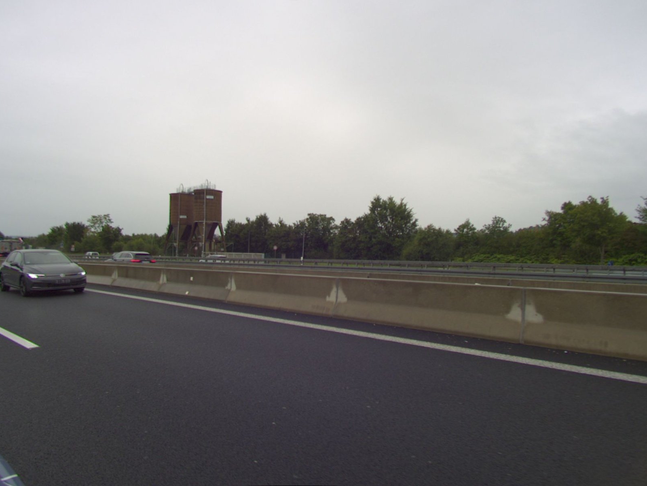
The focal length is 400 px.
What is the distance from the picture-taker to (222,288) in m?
10.8

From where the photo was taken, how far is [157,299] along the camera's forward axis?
11506 millimetres

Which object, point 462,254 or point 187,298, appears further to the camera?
point 462,254

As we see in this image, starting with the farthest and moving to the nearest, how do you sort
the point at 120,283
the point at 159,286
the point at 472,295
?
1. the point at 120,283
2. the point at 159,286
3. the point at 472,295

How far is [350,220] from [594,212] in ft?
133

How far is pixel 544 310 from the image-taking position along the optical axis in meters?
6.20

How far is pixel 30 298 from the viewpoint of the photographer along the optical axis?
41.1 ft

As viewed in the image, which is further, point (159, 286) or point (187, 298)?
point (159, 286)

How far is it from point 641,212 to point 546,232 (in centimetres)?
1259

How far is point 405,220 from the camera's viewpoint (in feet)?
226

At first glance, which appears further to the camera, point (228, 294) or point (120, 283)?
point (120, 283)

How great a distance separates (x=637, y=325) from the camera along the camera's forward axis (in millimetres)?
5527

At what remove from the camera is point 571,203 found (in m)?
68.0

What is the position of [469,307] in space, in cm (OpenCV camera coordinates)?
(240, 104, 687)

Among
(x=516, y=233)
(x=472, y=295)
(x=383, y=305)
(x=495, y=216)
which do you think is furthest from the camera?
(x=495, y=216)

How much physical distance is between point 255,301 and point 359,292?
9.73ft

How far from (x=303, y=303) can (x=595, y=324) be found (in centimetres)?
525

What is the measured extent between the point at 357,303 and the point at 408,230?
61.9 m

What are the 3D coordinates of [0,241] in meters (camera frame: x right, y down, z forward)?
(-53.27, -0.17, 63.14)

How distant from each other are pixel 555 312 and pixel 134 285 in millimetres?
12602

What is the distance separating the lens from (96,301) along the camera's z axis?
11187mm

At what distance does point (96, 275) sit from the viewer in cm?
1595

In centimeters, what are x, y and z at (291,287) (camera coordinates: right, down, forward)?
(-75, 100, 926)
